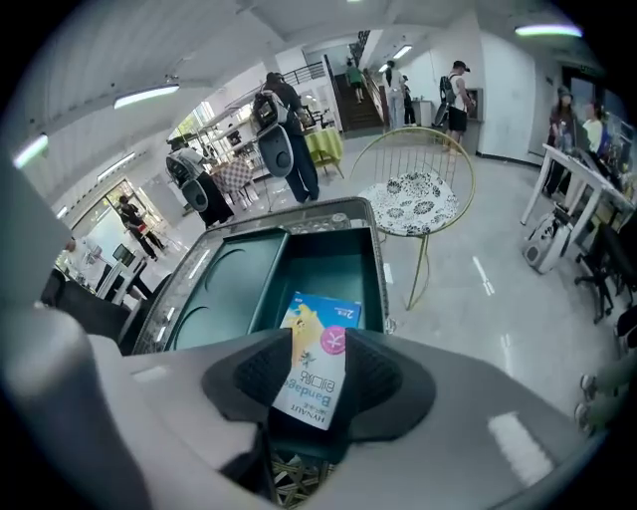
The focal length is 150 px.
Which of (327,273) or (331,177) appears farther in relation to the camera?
(331,177)

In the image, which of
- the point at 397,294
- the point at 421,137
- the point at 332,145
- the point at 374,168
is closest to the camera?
the point at 397,294

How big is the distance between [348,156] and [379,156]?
616 mm

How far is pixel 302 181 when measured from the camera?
5.248 ft

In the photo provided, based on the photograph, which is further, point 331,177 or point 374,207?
point 331,177

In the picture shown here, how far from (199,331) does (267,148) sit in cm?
149.5

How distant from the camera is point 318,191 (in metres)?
1.732

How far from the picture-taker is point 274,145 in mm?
1114

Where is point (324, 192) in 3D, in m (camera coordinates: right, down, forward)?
(0.080, -0.823, 1.885)

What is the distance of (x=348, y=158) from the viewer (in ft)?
8.374

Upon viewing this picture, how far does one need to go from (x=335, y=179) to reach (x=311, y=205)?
1.968 m

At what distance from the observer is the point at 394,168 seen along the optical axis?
6.225 ft

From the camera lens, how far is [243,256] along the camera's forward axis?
8.20 inches

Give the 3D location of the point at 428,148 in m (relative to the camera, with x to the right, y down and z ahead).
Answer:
(2.124, -2.069, 2.171)

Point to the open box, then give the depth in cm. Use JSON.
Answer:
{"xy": [333, 261], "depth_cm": 22.8}

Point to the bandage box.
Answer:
[321,329]

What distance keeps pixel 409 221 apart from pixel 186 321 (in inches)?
26.21

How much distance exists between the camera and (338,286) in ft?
0.665

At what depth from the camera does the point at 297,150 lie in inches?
49.33
